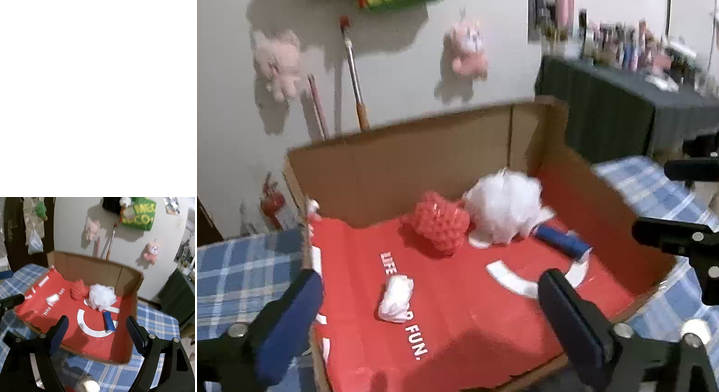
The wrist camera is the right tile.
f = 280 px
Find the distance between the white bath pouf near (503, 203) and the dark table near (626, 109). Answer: 86.0 centimeters
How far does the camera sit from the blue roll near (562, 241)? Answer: 32.0 centimeters
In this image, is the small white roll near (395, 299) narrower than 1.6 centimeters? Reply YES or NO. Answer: NO
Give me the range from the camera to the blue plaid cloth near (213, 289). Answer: 29.7 centimeters
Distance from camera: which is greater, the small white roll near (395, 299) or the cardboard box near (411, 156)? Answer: The cardboard box
